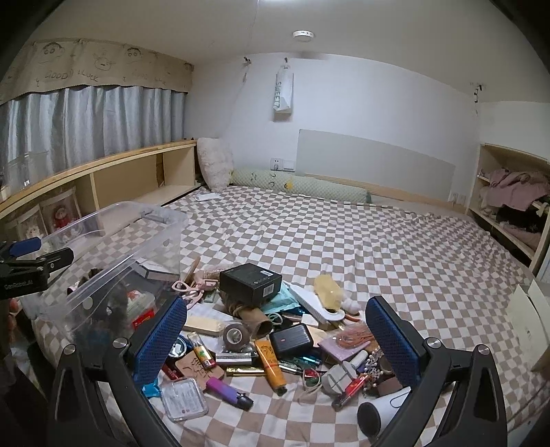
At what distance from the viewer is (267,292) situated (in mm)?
427

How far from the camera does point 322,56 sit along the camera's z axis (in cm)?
95.3

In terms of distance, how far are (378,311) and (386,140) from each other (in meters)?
1.372

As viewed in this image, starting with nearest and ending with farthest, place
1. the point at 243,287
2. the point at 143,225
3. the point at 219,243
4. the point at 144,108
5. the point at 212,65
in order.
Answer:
the point at 243,287 → the point at 143,225 → the point at 219,243 → the point at 144,108 → the point at 212,65

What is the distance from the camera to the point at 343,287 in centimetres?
55.5

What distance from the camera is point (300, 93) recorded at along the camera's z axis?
110.5cm

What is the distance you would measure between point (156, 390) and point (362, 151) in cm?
144.5

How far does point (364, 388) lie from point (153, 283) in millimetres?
453

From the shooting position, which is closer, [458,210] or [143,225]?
[143,225]

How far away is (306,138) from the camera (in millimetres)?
1239

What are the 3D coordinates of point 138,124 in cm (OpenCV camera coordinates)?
(-80.2, -64.8, 90.9)

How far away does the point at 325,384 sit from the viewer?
281mm

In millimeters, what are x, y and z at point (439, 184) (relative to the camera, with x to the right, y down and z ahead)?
(1144, -363, 1135)

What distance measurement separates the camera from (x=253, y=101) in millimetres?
1191

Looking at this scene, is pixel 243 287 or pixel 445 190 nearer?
pixel 243 287

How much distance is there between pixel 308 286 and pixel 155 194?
99.4 centimetres

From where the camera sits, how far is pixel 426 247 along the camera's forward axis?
2.488 ft
